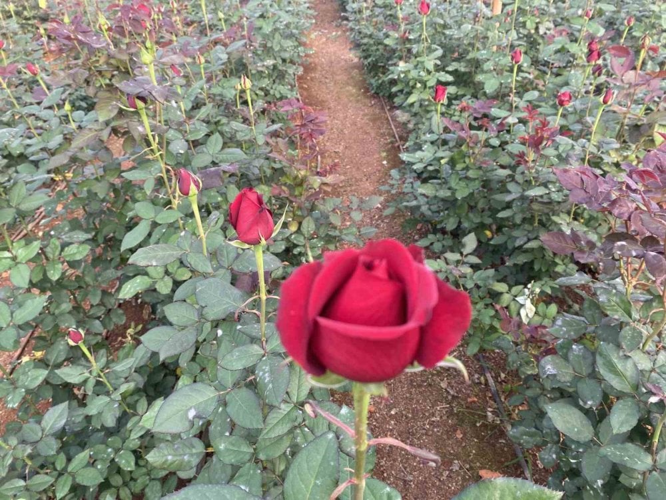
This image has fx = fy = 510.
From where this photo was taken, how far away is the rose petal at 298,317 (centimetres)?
22.0
